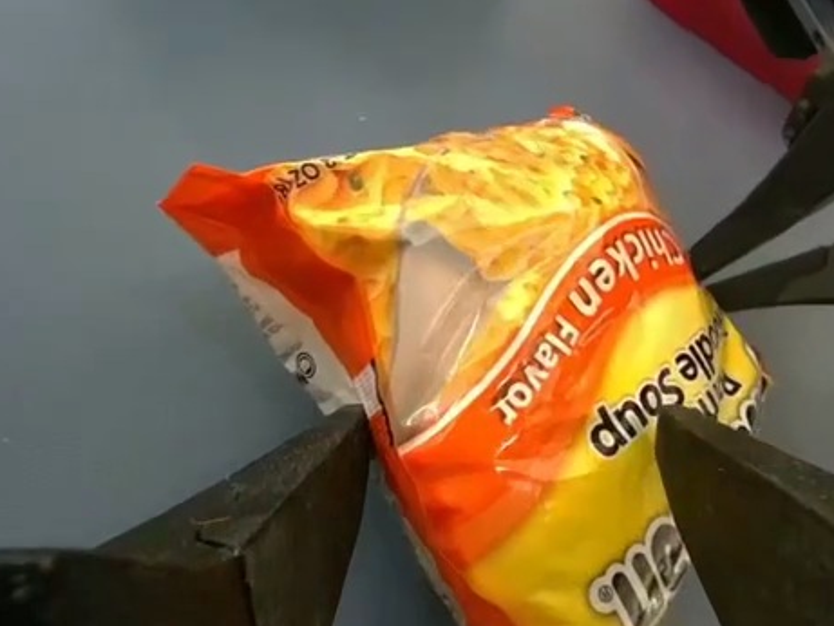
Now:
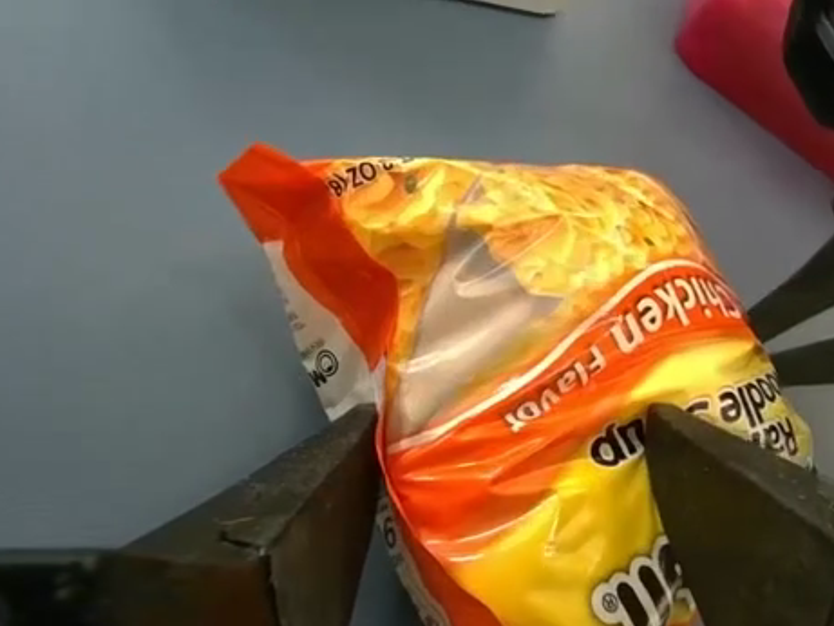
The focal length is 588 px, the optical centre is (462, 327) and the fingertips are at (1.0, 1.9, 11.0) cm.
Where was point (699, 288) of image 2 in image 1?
[646, 240]
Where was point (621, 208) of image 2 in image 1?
[565, 170]
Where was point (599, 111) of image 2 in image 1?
[560, 55]
